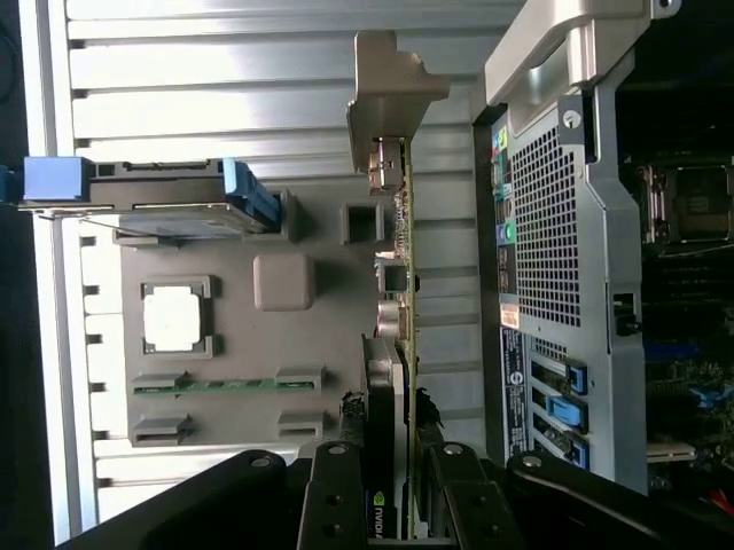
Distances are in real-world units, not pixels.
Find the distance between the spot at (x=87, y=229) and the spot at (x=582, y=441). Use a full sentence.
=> distance from the spot at (x=87, y=229) to the spot at (x=582, y=441) is roughly 38.4 centimetres
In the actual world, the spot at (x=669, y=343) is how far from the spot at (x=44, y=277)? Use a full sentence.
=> A string stretched from the spot at (x=669, y=343) to the spot at (x=44, y=277) would measure 50.9 centimetres.
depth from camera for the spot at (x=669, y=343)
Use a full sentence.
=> The z-distance from the camera to the spot at (x=669, y=343) is 36.1 centimetres.
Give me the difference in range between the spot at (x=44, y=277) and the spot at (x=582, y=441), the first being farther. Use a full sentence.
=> The camera's distance to the spot at (x=44, y=277) is greater than its distance to the spot at (x=582, y=441) by 12.8 centimetres.
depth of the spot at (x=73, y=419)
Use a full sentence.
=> The range from the camera to the spot at (x=73, y=419) is 36.8 centimetres.
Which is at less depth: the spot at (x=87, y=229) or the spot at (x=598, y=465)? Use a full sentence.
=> Of the spot at (x=87, y=229) and the spot at (x=598, y=465), the shallower in depth is the spot at (x=598, y=465).
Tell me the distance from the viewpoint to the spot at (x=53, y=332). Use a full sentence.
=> Relative to the camera, the spot at (x=53, y=332) sits at a depth of 36.4 centimetres.
